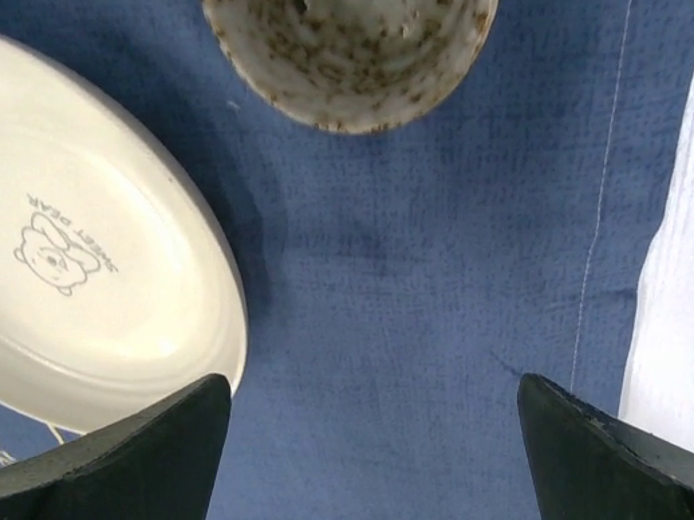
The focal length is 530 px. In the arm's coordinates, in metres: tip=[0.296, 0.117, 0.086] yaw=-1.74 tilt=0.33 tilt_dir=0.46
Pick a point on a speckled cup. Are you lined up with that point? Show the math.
Speckled cup: pixel (347, 52)
Where the gripper would land: (408, 268)
Offset right in the picture ≈ -0.021 m
Offset up in the picture ≈ 0.075 m
Picture right, in the arm's axes = (cos(yaw), sin(yaw)) = (cos(-1.74), sin(-1.74)) = (-0.168, -0.986)
Picture up, in the arm's axes = (-sin(yaw), cos(yaw)) = (0.986, -0.168)
Move = offset right × picture right + offset up × picture up = -0.021 × (-0.168, -0.986) + 0.075 × (0.986, -0.168) = (0.077, 0.008) m
New position = tip + move = (0.296, 0.117) + (0.077, 0.008) = (0.373, 0.125) m
Distance to move = √(0.077² + 0.008²) = 0.077 m
Lined up (within 0.02 m)? 0.077 ≥ 0.02, so no
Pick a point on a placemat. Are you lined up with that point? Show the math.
Placemat: pixel (413, 294)
Where the gripper would land: (408, 268)
Offset right in the picture ≈ 0.003 m
Offset up in the picture ≈ -0.012 m
Picture right, in the arm's axes = (cos(yaw), sin(yaw)) = (cos(-1.74), sin(-1.74)) = (-0.168, -0.986)
Picture up, in the arm's axes = (-sin(yaw), cos(yaw)) = (0.986, -0.168)
Move = offset right × picture right + offset up × picture up = 0.003 × (-0.168, -0.986) + (-0.012) × (0.986, -0.168) = (-0.012, -0.001) m
New position = tip + move = (0.296, 0.117) + (-0.012, -0.001) = (0.284, 0.116) m
Distance to move = √((-0.012)² + (-0.001)²) = 0.012 m
Lined up (within 0.02 m)? 0.012 < 0.02, so yes
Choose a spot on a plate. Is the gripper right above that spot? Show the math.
Plate: pixel (77, 294)
Where the gripper would land: (408, 268)
Offset right in the picture ≈ -0.158 m
Offset up in the picture ≈ -0.035 m
Picture right, in the arm's axes = (cos(yaw), sin(yaw)) = (cos(-1.74), sin(-1.74)) = (-0.168, -0.986)
Picture up, in the arm's axes = (-sin(yaw), cos(yaw)) = (0.986, -0.168)
Move = offset right × picture right + offset up × picture up = -0.158 × (-0.168, -0.986) + (-0.035) × (0.986, -0.168) = (-0.008, 0.162) m
New position = tip + move = (0.296, 0.117) + (-0.008, 0.162) = (0.288, 0.279) m
Distance to move = √((-0.008)² + 0.162²) = 0.162 m
Lined up (within 0.02 m)? 0.162 ≥ 0.02, so no
